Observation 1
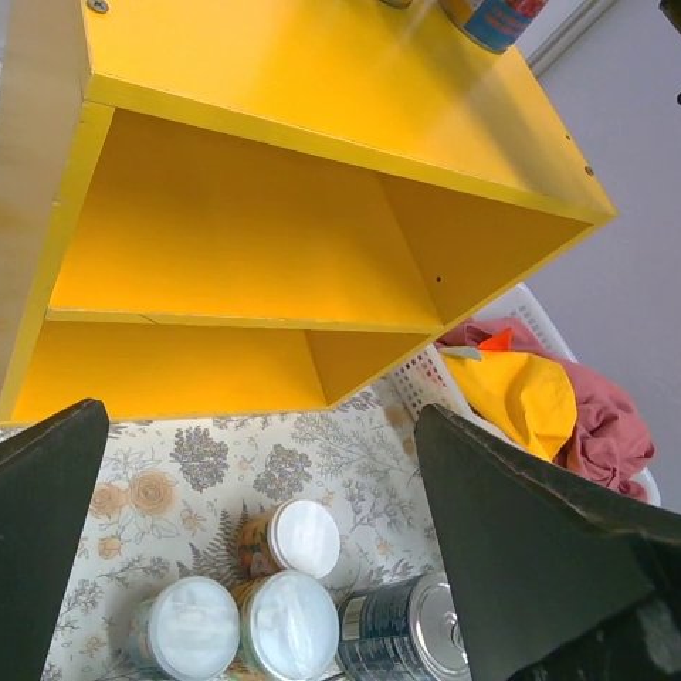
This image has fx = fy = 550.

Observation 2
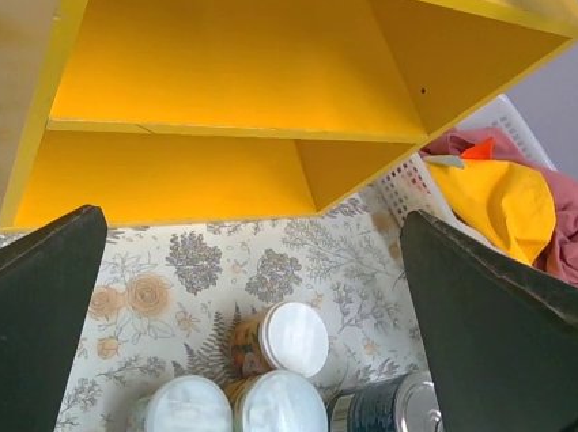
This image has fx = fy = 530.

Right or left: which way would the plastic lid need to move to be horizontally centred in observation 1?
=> Right
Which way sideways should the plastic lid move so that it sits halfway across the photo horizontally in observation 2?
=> Right
